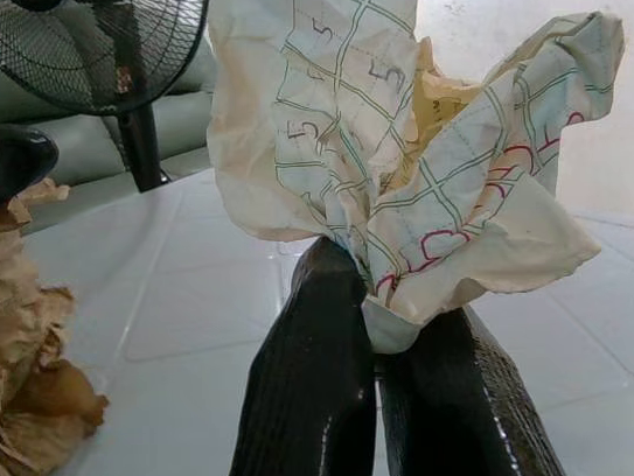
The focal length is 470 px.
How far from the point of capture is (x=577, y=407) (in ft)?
0.92

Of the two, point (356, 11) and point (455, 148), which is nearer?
point (455, 148)

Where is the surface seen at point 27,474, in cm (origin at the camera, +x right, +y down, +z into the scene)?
(-13.6, 11.1, 22.8)

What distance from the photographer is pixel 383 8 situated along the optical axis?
0.10 meters

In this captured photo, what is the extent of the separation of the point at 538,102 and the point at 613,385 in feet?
0.97

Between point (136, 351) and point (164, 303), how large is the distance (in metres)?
0.06

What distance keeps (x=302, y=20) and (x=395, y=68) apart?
0.03m

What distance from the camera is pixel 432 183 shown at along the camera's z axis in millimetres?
71

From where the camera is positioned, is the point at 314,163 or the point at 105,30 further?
the point at 105,30

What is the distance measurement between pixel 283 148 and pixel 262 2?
39 millimetres

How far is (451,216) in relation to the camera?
0.222ft

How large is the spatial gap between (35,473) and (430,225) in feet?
0.81

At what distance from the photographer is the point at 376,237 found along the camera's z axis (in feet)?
0.24

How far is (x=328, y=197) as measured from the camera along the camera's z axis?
9.6 centimetres

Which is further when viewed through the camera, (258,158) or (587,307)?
(587,307)

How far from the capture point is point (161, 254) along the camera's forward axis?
444mm

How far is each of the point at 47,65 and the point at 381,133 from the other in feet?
2.38

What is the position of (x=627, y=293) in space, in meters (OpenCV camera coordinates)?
(0.257, 0.046, 0.392)

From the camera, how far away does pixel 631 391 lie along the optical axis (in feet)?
0.95

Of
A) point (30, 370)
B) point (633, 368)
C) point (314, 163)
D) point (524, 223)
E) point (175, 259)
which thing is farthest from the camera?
point (175, 259)

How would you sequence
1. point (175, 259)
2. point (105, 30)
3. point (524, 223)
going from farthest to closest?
point (105, 30) > point (175, 259) > point (524, 223)

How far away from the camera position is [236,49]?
0.12m

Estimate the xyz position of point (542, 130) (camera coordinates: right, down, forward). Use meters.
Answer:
(0.033, -0.016, 0.068)
